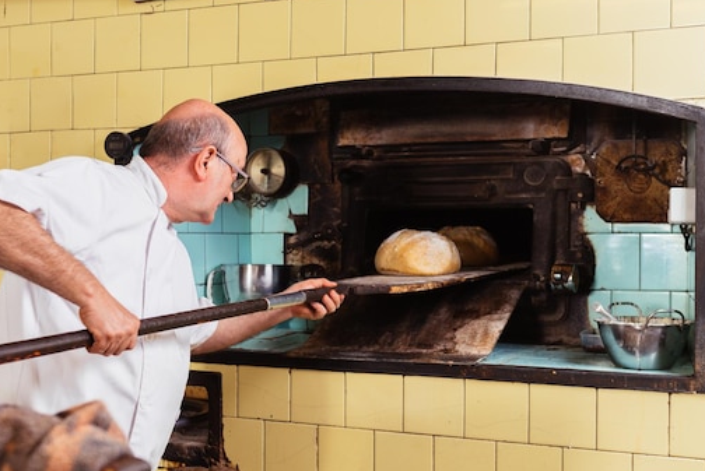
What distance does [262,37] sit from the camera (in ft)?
8.39

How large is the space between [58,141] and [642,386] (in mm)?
1941

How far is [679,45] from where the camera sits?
217 cm

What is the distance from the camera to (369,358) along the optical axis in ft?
7.79

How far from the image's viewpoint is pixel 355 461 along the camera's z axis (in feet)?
7.86

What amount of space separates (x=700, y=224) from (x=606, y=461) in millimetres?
644

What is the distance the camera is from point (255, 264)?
9.00ft

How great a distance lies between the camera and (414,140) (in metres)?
2.68

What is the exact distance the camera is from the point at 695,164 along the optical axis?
2.16m

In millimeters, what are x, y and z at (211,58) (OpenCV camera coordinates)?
(-433, -547, 2618)

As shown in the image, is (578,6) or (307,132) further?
(307,132)

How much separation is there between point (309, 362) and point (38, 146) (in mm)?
1199

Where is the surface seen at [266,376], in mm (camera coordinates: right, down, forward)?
(-252, 414, 2476)

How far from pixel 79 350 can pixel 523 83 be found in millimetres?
1314

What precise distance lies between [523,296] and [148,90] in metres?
1.36

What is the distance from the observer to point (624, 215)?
8.30 feet

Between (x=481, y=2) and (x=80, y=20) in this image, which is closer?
(x=481, y=2)

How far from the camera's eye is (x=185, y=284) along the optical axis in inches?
76.5

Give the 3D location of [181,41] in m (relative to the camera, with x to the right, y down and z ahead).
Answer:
(-0.54, -0.61, 2.65)

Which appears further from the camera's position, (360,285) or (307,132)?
(307,132)

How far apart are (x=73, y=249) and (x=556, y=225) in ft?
4.93
